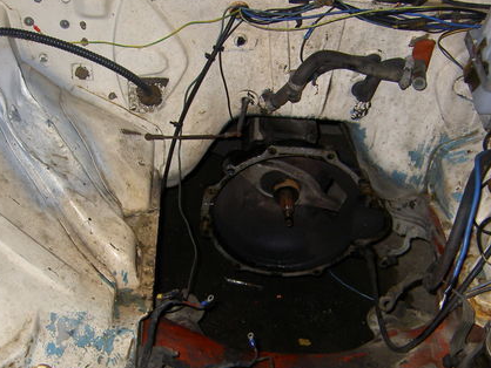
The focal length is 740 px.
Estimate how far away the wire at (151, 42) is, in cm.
126.5
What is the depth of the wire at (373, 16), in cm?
123.1
